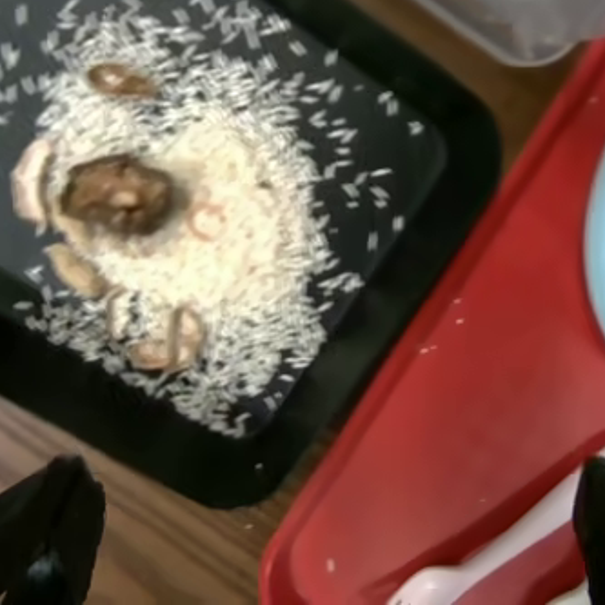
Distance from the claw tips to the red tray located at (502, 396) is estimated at 19.6 cm.
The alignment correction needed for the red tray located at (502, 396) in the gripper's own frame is 7.7 cm to the right and 9.7 cm down.
